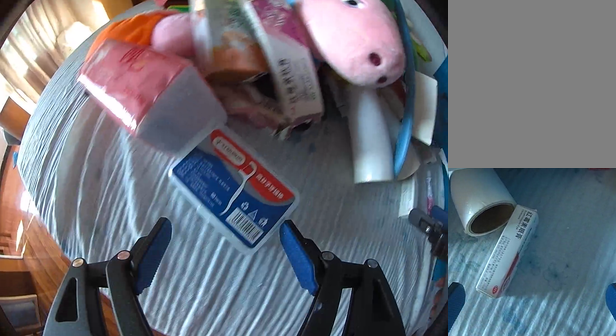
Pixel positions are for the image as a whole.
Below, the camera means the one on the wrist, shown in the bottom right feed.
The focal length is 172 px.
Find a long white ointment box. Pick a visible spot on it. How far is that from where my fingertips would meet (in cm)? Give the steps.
Where the fingertips would meet: pixel (536, 281), depth ≈ 12.9 cm
Long white ointment box: pixel (508, 251), depth ≈ 11.7 cm
Forward = object depth - fingertip depth = 11.7 - 12.9 = -1.2 cm
Right of the fingertips ≈ -2.0 cm
Down from the fingertips ≈ -2.4 cm
Total distance = √(forward² + right² + down²) = √((-1.2)² + (-2.0)² + (-2.4)²) = 3.3 cm
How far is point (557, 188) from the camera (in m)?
0.152
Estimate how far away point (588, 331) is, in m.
0.118
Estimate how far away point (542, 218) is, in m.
0.145
